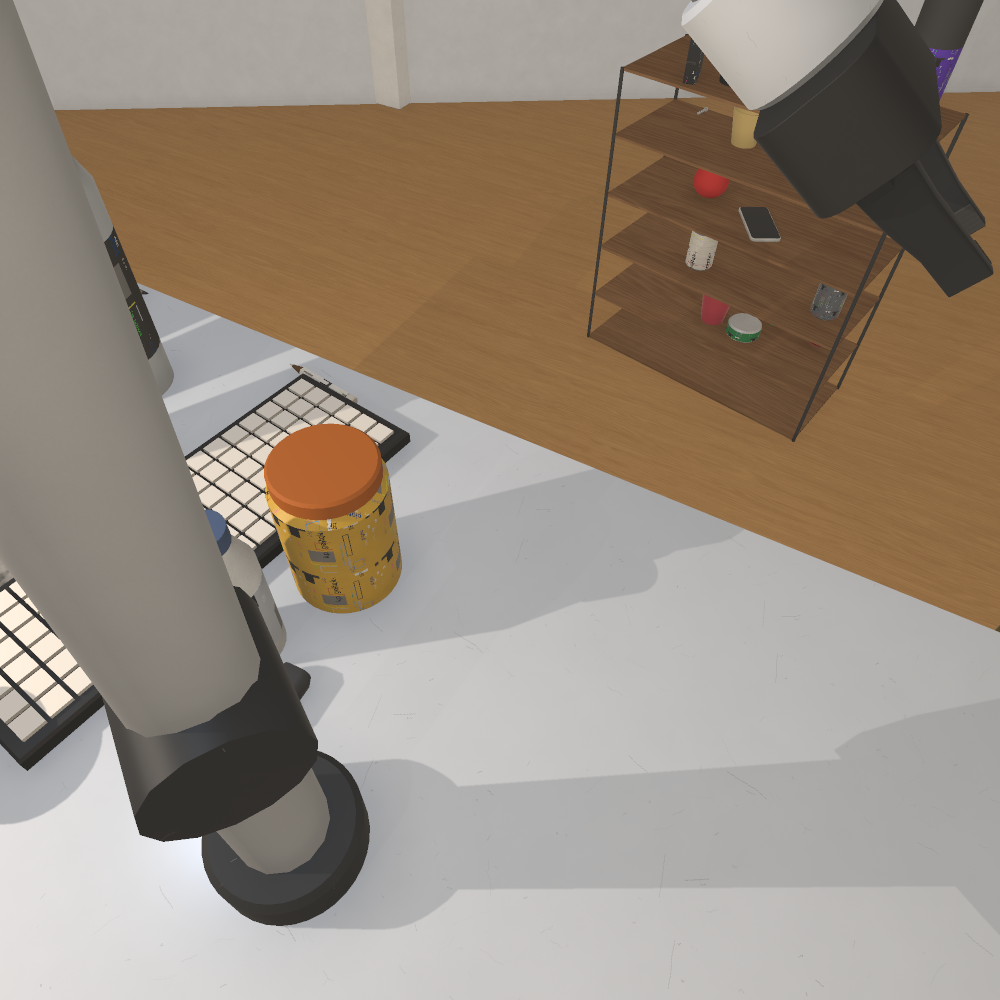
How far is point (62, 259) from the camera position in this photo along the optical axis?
14.2 centimetres

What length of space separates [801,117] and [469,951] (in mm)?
435

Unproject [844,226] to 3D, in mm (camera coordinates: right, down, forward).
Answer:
(801, -636, 1734)

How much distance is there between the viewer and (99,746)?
0.473 meters

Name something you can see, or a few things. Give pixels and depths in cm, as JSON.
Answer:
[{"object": "jar", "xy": [334, 516], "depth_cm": 45.5}]

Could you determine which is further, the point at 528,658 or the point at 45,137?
the point at 528,658

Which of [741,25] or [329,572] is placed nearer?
[741,25]

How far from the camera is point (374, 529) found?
48.1 cm

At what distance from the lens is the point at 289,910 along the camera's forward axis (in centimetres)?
38.6

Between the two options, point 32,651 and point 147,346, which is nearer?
point 32,651

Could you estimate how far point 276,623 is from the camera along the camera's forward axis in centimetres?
49.9

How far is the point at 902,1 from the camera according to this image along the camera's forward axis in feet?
9.889

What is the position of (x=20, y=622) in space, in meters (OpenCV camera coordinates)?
(-0.328, 0.084, 0.509)

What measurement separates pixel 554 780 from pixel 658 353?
1.781 metres

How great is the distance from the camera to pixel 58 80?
9.812ft

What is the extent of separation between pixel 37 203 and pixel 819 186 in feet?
0.989

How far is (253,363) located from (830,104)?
559 millimetres

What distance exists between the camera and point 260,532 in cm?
56.2
